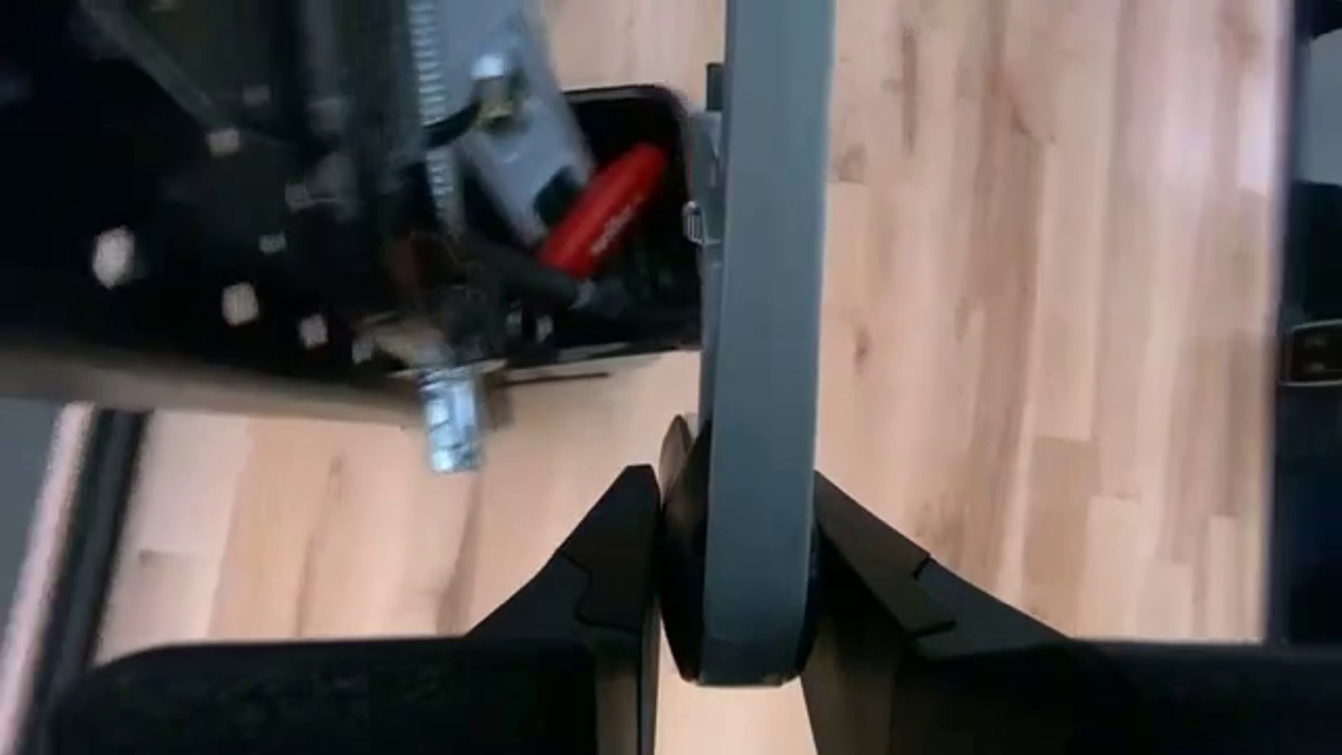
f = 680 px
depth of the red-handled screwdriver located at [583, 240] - 0.247 m
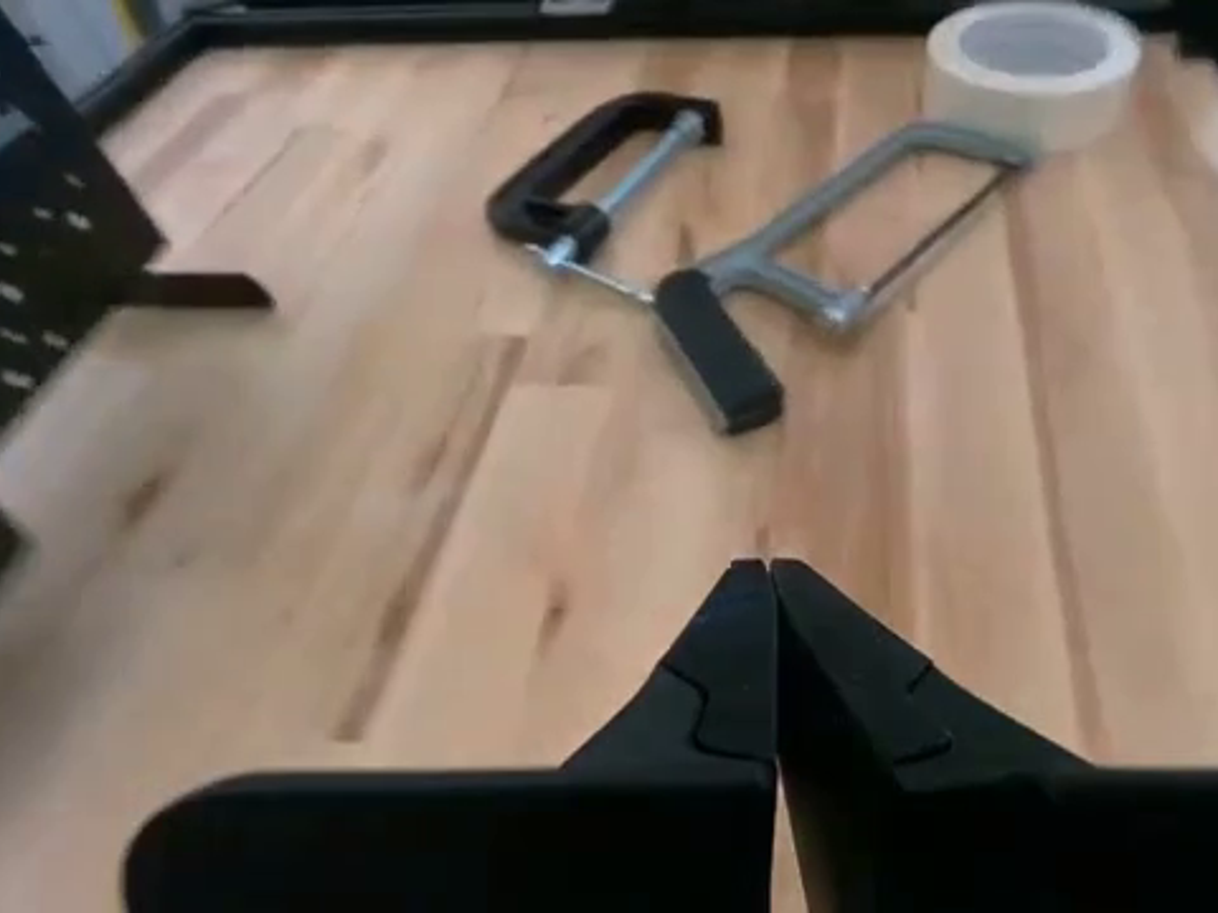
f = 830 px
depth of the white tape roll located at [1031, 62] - 0.480 m
